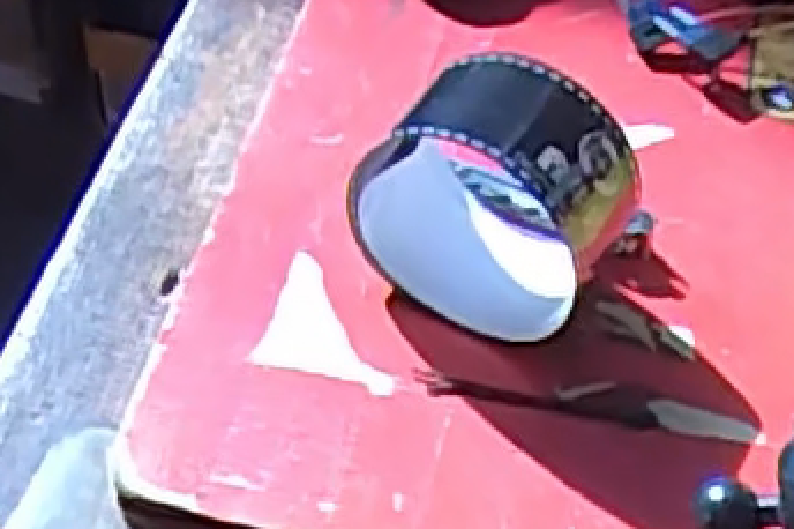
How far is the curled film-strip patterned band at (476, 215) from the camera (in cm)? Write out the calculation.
Opposite edges: (567, 76), (422, 307)
True size parallel to the image plane ≈ 6.8 cm
Apparent size = √((567 - 422)² + (307 - 76)²) = 273 px
Focal length ≈ 1480 px
Depth = focal length · true size / apparent size = 1480 · 6.8 / 273 = 36.9 cm
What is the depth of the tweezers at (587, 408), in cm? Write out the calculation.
Opposite edges: (421, 372), (757, 428)
True size parallel to the image plane ≈ 8.2 cm
Apparent size = √((757 - 421)² + (428 - 372)²) = 341 px
Depth = focal length · true size / apparent size = 1480 · 8.2 / 341 = 35.6 cm
